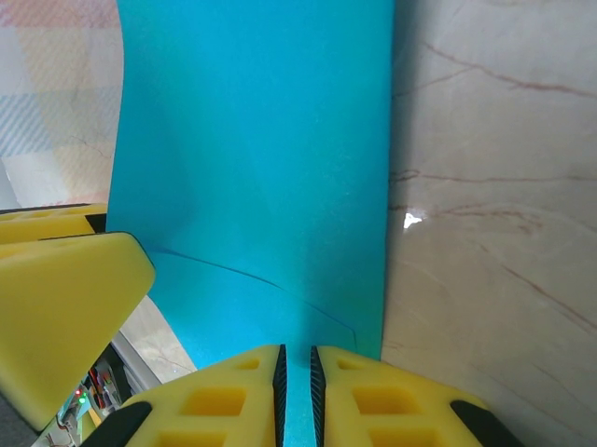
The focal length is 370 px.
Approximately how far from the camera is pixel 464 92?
0.049 metres

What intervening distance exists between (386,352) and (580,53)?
60mm

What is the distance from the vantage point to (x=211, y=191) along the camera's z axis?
0.315 ft

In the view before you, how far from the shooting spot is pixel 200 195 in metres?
0.100

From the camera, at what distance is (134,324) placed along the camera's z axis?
0.773 feet

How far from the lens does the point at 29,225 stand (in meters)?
0.113

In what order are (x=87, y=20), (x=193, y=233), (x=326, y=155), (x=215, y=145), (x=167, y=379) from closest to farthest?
(x=326, y=155) < (x=215, y=145) < (x=193, y=233) < (x=87, y=20) < (x=167, y=379)

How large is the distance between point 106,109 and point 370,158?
0.130 meters

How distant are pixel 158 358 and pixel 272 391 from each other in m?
0.180

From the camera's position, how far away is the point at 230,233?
0.317 ft

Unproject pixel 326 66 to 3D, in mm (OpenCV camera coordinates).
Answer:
(6, -27, 61)

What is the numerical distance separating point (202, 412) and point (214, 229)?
47 millimetres

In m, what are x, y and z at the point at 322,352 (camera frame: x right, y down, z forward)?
(0.006, 0.029, 0.082)

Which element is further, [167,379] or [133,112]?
[167,379]

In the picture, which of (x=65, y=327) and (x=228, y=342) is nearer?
(x=65, y=327)

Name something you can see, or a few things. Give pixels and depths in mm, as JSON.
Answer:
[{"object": "teal paper", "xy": [252, 140], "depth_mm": 79}]

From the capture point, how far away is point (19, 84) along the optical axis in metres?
0.258

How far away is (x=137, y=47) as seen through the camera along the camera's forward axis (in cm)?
9.5
